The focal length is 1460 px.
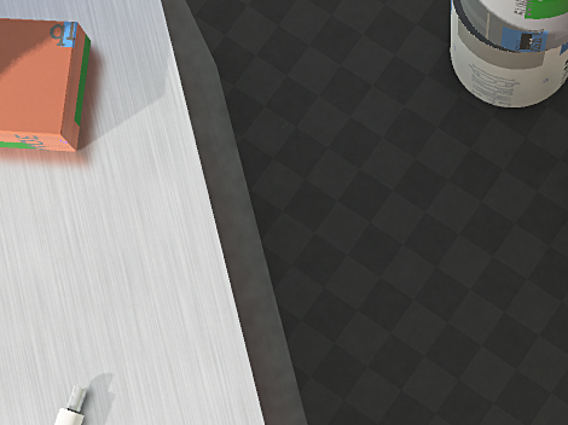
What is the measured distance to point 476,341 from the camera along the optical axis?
84.3 cm

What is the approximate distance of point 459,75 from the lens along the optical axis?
34.05 inches

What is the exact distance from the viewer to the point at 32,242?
62.7 centimetres

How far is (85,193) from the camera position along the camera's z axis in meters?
0.629

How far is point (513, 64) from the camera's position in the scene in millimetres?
788

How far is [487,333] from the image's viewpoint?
2.765 ft

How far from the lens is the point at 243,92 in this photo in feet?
2.924

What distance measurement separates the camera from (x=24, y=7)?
65.1 centimetres
